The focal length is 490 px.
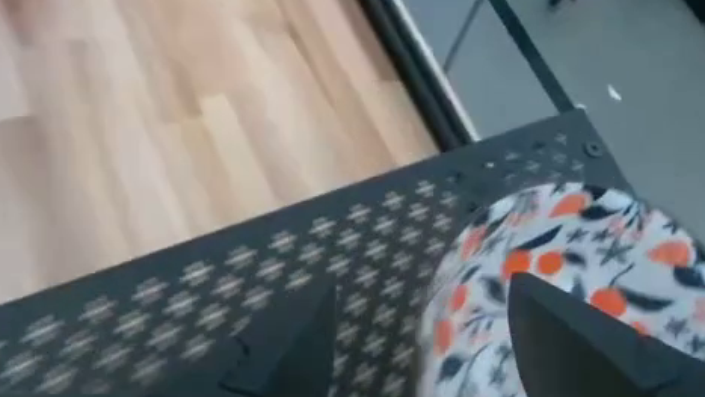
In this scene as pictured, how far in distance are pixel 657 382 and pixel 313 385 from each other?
0.05m

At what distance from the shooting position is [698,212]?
1565 mm

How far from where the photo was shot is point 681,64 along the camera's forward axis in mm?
1838

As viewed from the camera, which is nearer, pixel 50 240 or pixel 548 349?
pixel 548 349

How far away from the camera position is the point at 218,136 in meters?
0.35

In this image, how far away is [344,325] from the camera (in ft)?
0.59

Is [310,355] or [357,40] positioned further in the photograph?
[357,40]

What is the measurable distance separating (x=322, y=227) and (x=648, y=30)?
2159 millimetres

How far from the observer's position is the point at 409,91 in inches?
15.66

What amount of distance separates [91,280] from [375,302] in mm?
98

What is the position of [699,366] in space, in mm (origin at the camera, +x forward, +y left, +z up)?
(64, -48, -23)

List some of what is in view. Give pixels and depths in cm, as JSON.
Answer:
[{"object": "floral bowl", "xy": [612, 290], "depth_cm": 17.0}]

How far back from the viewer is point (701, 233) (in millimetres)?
1532

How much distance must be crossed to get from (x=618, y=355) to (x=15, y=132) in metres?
0.36

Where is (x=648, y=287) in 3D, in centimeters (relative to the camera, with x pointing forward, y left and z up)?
(16.5, -10.4, -3.1)

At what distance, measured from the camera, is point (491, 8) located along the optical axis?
172.0 centimetres

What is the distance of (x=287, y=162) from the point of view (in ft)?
1.15

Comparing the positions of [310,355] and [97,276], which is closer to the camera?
[310,355]
